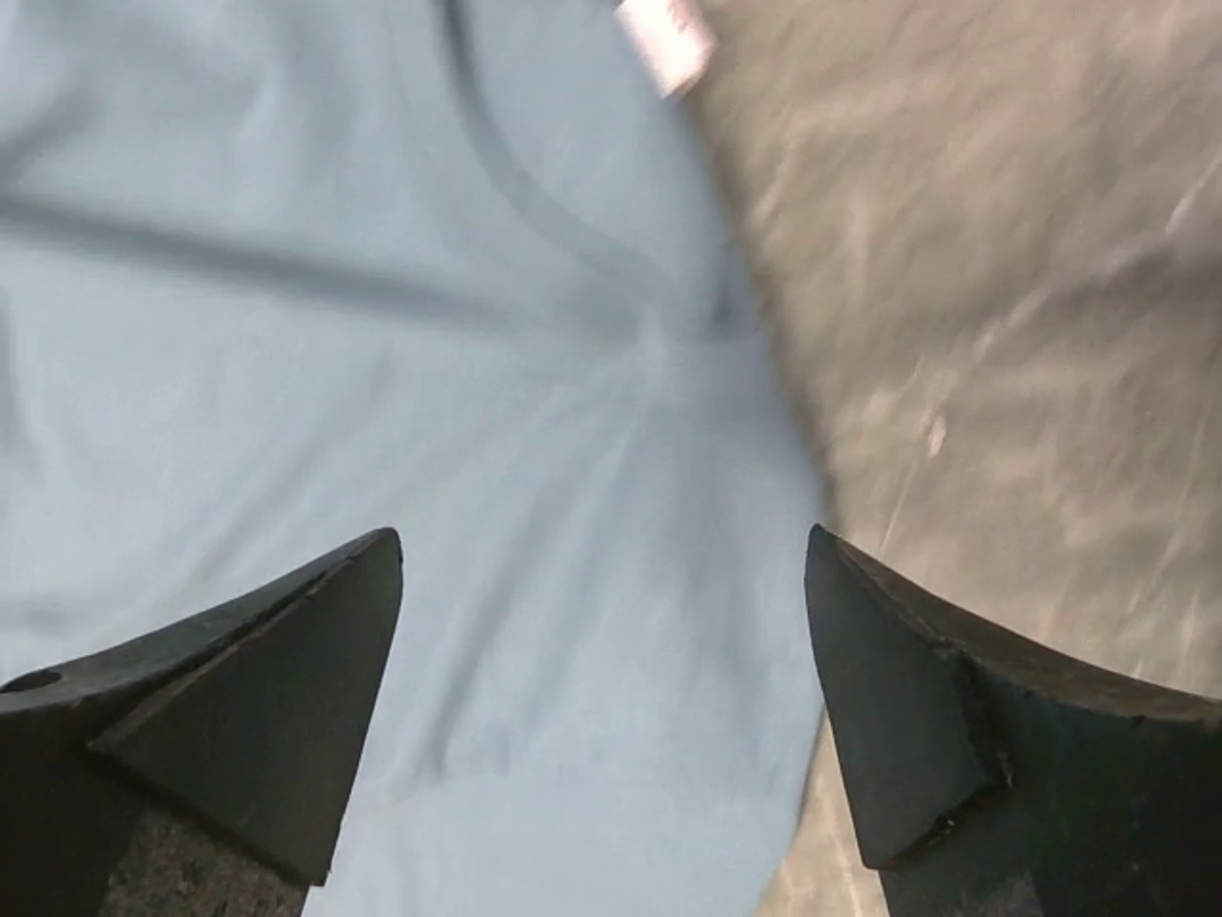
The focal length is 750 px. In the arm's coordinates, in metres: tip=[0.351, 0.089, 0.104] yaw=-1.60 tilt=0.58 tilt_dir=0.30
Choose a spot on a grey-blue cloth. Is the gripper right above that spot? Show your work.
Grey-blue cloth: pixel (354, 266)
Going straight down, the gripper lands at: (675, 419)
Error right in the image ≈ -0.103 m
Error up in the image ≈ 0.045 m
Image right, in the arm's axes = (cos(yaw), sin(yaw)) = (cos(-1.60), sin(-1.60)) = (-0.029, -1.000)
Image up, in the arm's axes = (-sin(yaw), cos(yaw)) = (1.000, -0.029)
Move = error right · image right + error up · image up = -0.103 · (-0.029, -1.000) + 0.045 · (1.000, -0.029) = (0.048, 0.102) m
Goal = tip + move = (0.351, 0.089) + (0.048, 0.102) = (0.399, 0.191) m
Distance to move = √(0.048² + 0.102²) = 0.113 m
Lined up (within 0.02 m)? 0.113 ≥ 0.02, so no
